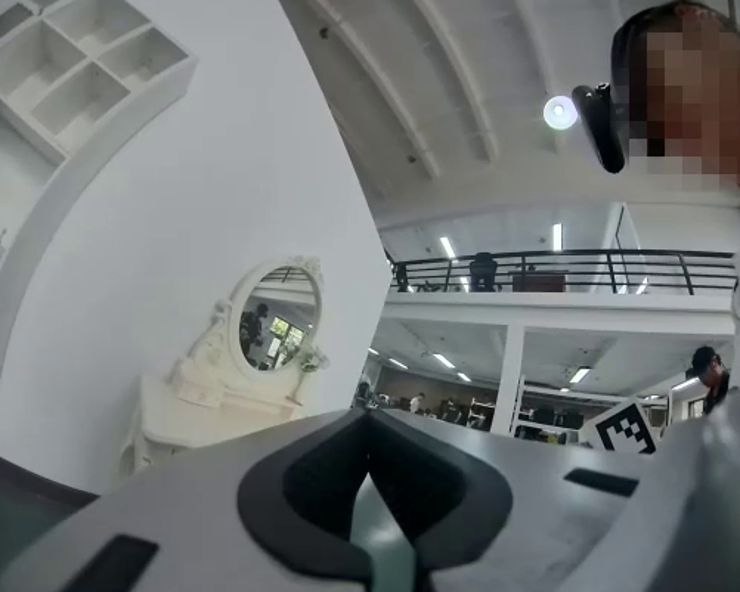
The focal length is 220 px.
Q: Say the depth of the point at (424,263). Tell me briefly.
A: Depth: 4.195m.
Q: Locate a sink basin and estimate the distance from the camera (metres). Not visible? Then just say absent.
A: absent
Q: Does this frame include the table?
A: yep
